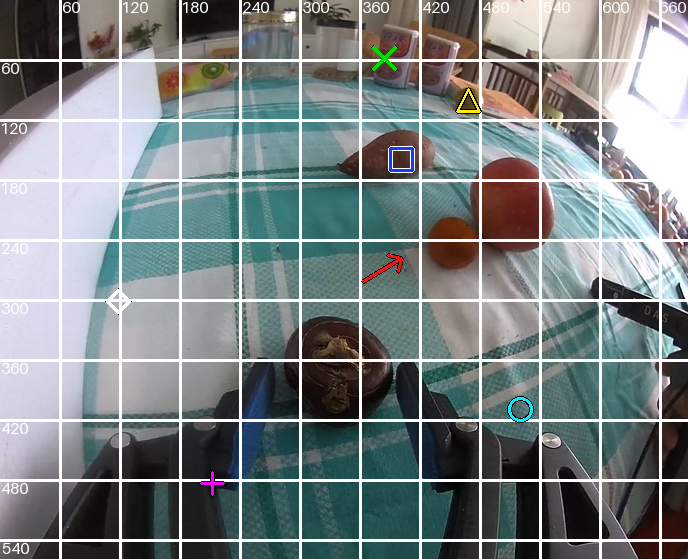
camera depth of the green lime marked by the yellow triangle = 16.0 inches
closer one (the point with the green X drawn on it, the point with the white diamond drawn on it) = The point with the white diamond drawn on it
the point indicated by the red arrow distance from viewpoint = 7.0 inches
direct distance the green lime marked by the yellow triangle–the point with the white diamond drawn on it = 21.1 inches
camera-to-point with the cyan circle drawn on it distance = 4.8 inches
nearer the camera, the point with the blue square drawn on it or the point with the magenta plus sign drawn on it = The point with the magenta plus sign drawn on it
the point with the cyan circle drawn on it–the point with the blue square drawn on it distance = 7.4 inches
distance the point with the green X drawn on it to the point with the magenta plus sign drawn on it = 22.4 inches
